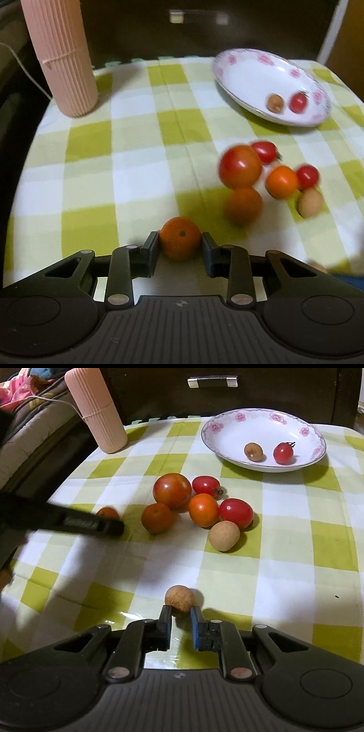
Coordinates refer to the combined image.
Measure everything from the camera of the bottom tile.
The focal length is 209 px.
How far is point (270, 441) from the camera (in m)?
0.261
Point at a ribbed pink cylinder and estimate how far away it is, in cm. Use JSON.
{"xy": [96, 410], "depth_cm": 25.4}
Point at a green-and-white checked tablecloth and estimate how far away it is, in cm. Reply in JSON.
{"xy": [304, 541], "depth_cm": 18.6}
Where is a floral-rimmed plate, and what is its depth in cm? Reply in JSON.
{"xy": [315, 432], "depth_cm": 21.8}
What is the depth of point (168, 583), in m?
0.198
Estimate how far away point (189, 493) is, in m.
0.222
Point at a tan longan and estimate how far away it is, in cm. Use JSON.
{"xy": [224, 535], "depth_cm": 18.6}
